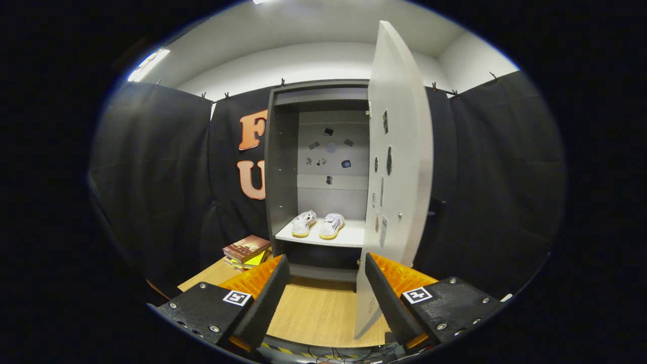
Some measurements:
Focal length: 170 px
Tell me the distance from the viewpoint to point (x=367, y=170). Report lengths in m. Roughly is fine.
0.75 meters from the camera.
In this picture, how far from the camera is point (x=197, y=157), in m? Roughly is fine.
Maybe 0.85 meters.
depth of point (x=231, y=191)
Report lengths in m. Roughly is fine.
That's 0.98 meters.
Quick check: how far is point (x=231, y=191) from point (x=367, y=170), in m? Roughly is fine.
Close to 0.87 meters.
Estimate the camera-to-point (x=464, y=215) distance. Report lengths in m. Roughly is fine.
0.83 meters from the camera.
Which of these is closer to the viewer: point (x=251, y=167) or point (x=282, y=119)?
Point (x=282, y=119), it seems.
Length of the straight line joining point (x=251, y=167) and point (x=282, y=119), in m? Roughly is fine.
Just about 0.48 meters.
